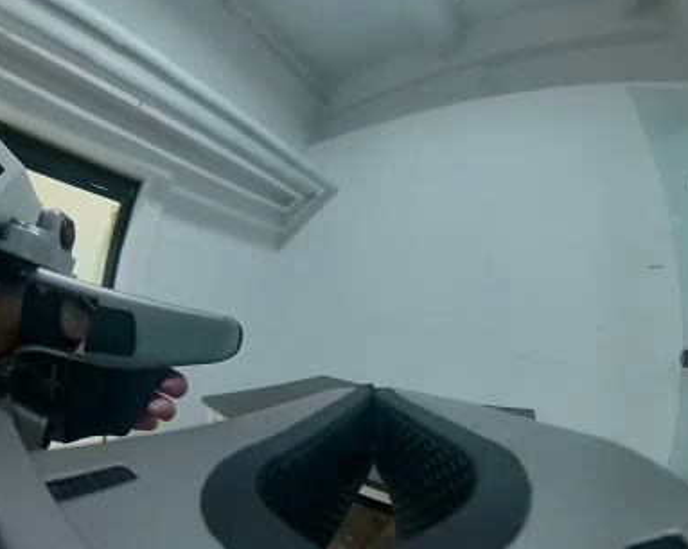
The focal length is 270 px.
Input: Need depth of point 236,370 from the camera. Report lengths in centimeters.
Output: about 191.4cm
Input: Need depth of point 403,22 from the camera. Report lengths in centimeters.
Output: about 182.6cm
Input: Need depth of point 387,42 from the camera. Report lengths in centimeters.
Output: about 204.6cm
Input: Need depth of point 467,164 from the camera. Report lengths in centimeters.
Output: about 149.4cm
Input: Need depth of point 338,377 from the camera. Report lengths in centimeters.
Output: about 170.9cm
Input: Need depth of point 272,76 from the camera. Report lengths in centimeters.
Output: about 209.9cm
